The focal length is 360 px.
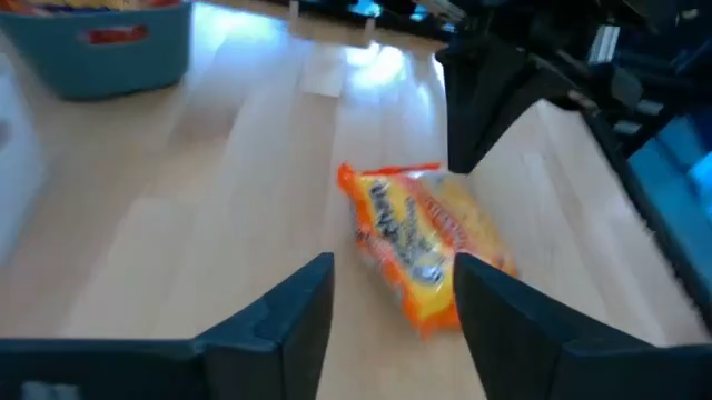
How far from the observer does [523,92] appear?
21.5 cm

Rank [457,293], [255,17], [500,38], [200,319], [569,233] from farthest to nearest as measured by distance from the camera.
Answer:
[255,17] → [569,233] → [200,319] → [500,38] → [457,293]

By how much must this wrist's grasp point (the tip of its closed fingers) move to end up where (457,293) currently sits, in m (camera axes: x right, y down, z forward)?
(0.018, 0.006, -0.009)

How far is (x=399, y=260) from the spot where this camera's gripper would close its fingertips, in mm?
133

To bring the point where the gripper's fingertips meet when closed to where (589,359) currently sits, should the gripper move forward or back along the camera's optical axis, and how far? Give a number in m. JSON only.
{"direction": "back", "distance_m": 0.058}

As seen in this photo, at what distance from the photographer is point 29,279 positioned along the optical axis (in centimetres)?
21.8

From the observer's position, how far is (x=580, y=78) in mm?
218

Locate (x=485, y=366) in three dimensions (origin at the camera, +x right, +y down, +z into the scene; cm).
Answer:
(3.0, 3.8, 8.4)

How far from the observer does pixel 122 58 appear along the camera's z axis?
304 millimetres

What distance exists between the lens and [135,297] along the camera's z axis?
0.23 meters

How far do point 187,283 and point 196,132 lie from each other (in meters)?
0.15

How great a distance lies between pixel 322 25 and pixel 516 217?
362mm

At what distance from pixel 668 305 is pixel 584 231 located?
0.290ft

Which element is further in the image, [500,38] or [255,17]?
[255,17]

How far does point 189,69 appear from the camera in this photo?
375mm

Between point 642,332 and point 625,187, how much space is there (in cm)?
18.9

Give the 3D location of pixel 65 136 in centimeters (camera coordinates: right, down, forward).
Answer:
(-23.9, -5.5, 28.9)

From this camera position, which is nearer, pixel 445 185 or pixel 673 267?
pixel 445 185

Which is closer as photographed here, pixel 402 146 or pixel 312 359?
pixel 312 359

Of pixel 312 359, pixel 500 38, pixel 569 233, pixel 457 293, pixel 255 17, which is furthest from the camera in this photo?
pixel 255 17

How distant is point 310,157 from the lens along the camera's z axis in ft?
1.10

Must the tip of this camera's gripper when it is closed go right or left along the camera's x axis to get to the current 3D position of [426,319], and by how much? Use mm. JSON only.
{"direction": "right", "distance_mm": 31}

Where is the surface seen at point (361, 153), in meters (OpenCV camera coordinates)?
(0.002, -0.049, 0.351)

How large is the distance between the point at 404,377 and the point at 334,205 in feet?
0.47

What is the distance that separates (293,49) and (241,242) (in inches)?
11.06

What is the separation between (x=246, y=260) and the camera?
0.26 meters

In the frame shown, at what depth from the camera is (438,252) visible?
255 millimetres
